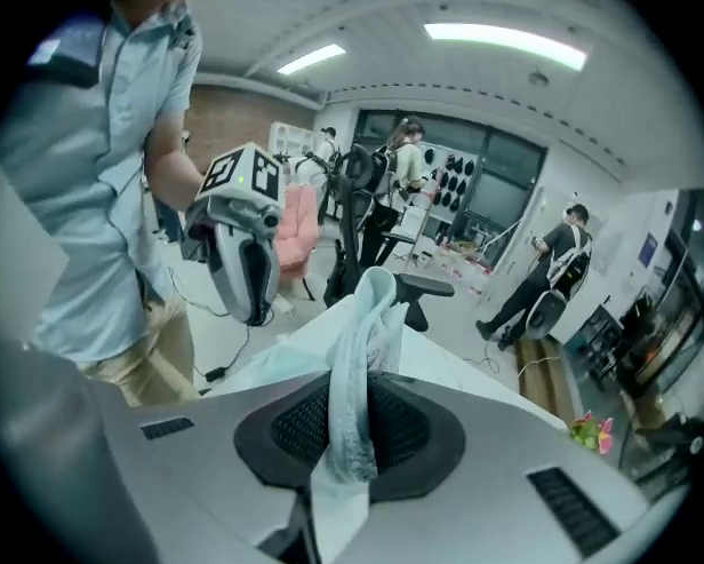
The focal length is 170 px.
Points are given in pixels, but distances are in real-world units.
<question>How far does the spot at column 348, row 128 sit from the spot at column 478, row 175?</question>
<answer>Somewhere around 270cm.</answer>
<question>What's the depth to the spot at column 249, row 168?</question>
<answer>Roughly 15cm from the viewpoint.</answer>
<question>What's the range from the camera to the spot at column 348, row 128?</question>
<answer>Estimated at 296cm.</answer>
